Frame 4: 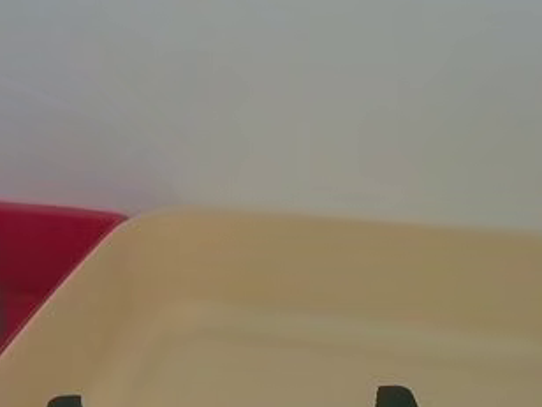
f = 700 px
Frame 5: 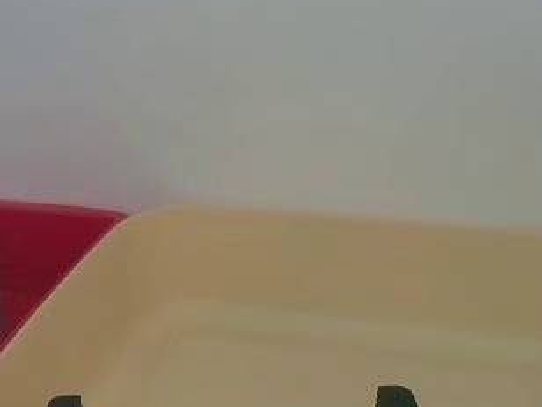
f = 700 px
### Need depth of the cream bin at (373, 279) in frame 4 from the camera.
about 455 millimeters

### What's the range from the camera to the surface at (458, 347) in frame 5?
about 450 millimeters

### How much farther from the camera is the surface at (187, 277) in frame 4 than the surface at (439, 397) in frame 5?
65 millimeters

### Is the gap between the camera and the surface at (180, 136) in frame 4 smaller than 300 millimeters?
no

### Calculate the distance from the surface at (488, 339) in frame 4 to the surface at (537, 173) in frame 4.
about 107 millimeters

